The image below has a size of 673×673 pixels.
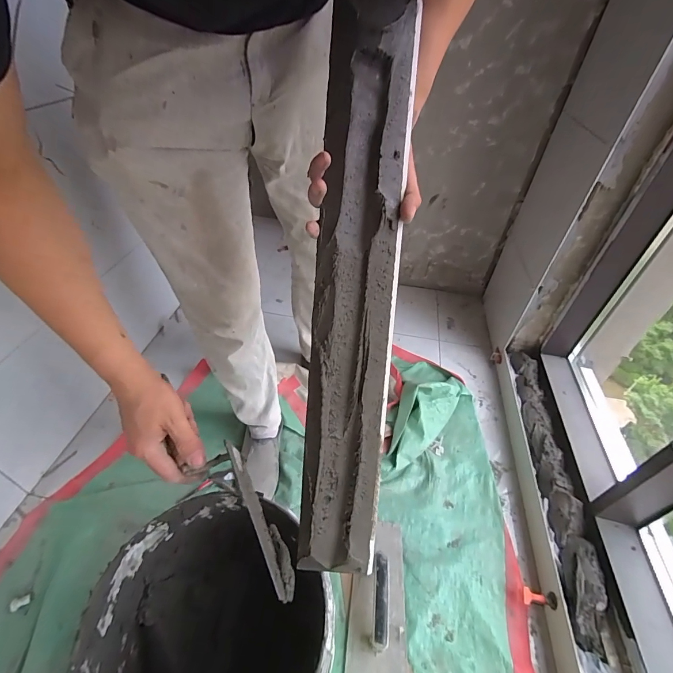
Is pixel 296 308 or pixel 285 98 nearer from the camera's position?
pixel 285 98

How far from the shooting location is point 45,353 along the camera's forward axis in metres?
0.89

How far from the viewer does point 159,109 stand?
466mm

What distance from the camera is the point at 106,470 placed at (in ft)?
3.07

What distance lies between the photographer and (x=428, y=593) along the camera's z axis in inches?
30.93

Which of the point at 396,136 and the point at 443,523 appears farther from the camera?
the point at 443,523

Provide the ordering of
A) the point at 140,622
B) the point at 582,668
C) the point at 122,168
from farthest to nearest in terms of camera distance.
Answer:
the point at 582,668
the point at 140,622
the point at 122,168

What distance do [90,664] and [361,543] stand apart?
1.192 ft

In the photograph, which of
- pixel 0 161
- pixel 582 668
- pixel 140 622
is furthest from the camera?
pixel 582 668

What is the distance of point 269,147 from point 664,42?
818mm

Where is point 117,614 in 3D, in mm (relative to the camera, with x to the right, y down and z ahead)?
(-309, 393, 508)

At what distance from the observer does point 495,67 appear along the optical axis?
1.09 m

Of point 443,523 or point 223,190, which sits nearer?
point 223,190

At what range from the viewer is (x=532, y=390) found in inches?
45.13

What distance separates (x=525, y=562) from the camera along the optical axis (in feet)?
2.88

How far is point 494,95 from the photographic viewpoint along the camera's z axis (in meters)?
1.14

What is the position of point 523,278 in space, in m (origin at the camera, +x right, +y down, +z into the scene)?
(0.618, -0.189, 1.175)

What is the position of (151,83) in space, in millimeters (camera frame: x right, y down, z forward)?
(-235, -323, 454)

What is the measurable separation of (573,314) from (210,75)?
3.770 feet

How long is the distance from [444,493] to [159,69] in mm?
1048

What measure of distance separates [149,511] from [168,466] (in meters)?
0.57

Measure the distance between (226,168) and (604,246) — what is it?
1002 mm

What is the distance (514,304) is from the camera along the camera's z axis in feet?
3.94
